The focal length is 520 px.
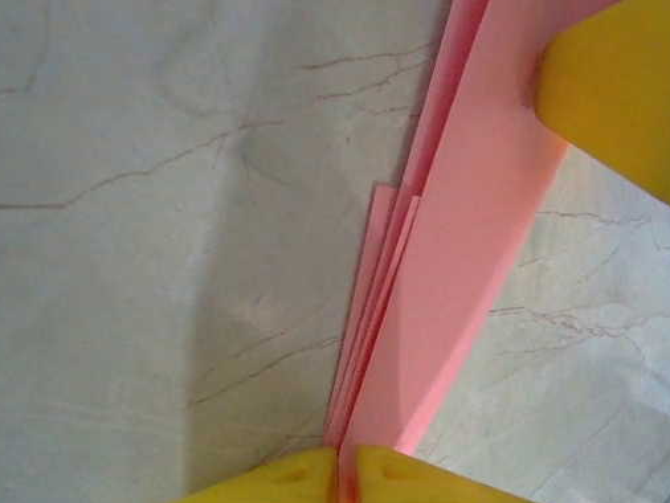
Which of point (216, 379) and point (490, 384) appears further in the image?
point (490, 384)

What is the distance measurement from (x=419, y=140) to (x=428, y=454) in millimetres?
67

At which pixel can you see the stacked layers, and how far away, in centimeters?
[477,183], 9.9 centimeters

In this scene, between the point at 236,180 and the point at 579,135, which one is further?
the point at 579,135

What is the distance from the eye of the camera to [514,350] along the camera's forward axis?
0.408 feet

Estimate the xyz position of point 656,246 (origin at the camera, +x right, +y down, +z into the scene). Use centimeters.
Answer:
(10.5, -0.1, 16.8)

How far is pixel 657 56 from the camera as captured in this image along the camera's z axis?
75 mm

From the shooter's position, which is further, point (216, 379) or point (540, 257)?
point (540, 257)

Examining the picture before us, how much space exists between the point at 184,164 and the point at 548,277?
0.096m

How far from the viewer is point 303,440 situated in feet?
0.284

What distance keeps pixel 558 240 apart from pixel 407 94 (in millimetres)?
63

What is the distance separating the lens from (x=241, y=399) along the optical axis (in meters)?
0.077

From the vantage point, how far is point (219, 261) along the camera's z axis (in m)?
0.070

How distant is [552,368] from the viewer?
0.457 ft

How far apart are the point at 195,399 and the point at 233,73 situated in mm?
44

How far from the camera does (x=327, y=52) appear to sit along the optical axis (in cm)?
7.4

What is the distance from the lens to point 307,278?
80 mm

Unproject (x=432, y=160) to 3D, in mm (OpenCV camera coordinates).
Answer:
(17, -15, 90)
